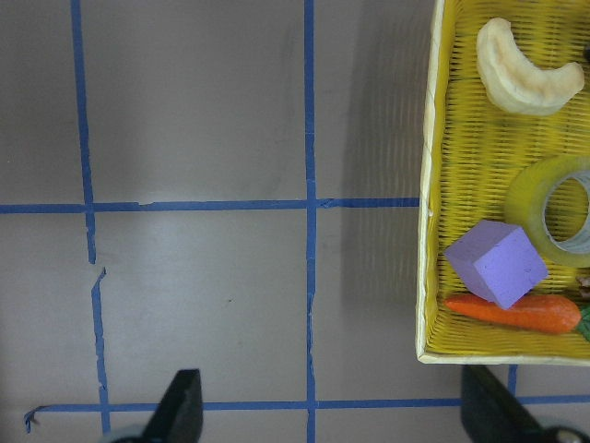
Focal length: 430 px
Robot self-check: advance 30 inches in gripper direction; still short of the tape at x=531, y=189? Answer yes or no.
no
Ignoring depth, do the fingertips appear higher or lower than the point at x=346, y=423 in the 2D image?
higher
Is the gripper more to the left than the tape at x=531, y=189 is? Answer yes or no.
yes
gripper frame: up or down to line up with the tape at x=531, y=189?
up
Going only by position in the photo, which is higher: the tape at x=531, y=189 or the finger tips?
the tape at x=531, y=189
